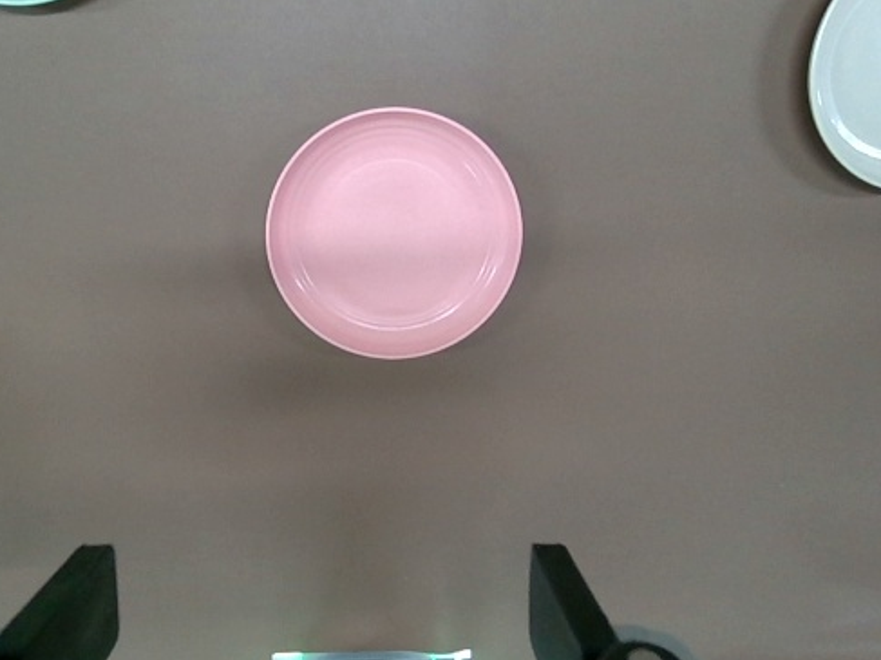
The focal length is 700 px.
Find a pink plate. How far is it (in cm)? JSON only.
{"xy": [393, 214], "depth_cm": 55.9}
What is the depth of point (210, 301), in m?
0.579
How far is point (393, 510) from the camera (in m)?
0.633
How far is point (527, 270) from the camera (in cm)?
57.4
